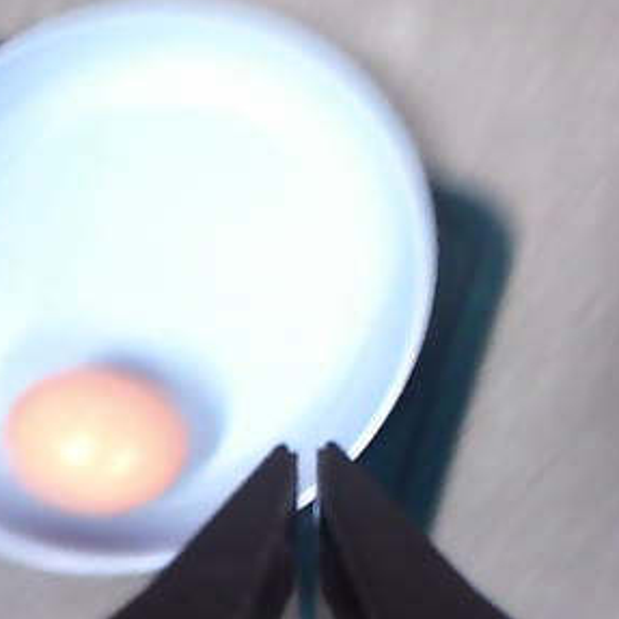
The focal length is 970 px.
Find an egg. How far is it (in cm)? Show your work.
Position in the image: (95, 436)
Edges: (5, 441), (188, 441)
Apparent size = 188 - 5 = 183 px
True size: about 5.8 cm
Depth = focal length * true size / apparent size = 970 * 5.8 / 183 = 30.7 cm
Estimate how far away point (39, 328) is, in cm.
35.4
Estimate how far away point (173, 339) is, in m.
0.350
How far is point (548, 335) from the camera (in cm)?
35.0
